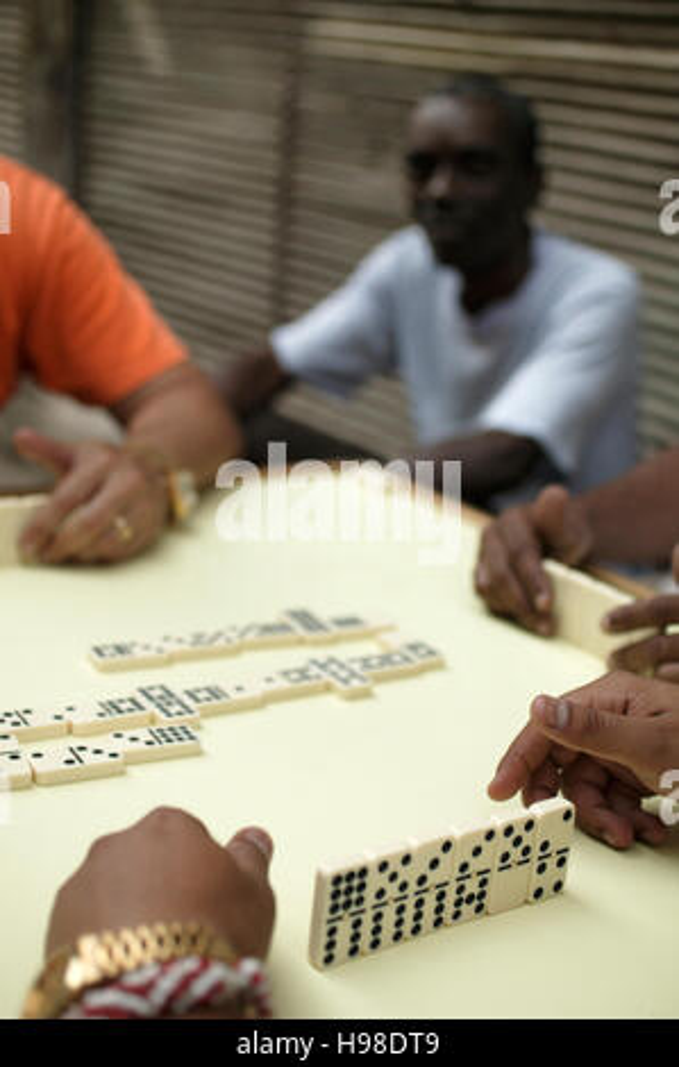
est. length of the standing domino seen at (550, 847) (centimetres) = 4.6
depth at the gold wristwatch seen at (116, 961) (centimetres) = 67.5
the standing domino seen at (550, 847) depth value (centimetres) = 80.9
